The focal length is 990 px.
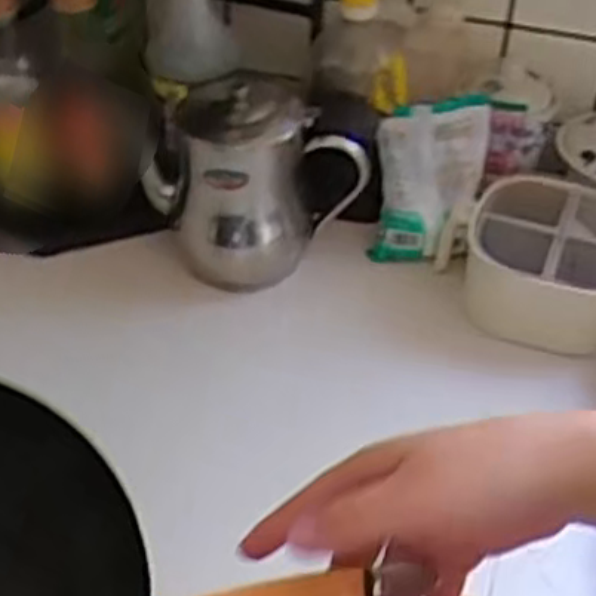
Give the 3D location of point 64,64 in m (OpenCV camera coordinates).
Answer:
(-0.196, -0.196, 0.826)

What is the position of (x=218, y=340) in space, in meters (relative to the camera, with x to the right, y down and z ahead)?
(-0.075, 0.040, 0.933)

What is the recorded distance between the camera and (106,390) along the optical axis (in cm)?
96.2

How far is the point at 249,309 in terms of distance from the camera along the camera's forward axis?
2.976 ft

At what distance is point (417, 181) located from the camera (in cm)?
88.9

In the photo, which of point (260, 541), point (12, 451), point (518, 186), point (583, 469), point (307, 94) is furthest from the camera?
point (307, 94)

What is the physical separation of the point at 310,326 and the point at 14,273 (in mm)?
281

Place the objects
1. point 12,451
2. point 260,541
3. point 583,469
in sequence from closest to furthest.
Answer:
1. point 583,469
2. point 260,541
3. point 12,451

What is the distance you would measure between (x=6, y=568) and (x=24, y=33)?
1.461 feet

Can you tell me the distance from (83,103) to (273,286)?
23.1cm

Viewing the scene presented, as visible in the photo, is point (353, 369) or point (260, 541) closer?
point (260, 541)

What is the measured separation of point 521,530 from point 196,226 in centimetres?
46.8

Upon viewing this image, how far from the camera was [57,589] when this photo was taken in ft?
1.763

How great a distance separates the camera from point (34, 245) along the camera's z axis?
94.9 centimetres

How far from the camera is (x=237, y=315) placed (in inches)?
35.97

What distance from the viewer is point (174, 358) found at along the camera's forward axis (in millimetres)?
946

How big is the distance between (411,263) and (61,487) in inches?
18.23

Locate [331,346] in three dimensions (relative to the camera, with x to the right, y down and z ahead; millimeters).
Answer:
(31, 46, 941)

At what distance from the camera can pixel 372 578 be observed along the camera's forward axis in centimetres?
42.1

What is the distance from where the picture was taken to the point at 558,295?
788 mm

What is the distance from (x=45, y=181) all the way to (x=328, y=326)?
0.959 ft

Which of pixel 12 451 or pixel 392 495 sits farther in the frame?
pixel 12 451

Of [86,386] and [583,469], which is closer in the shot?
[583,469]
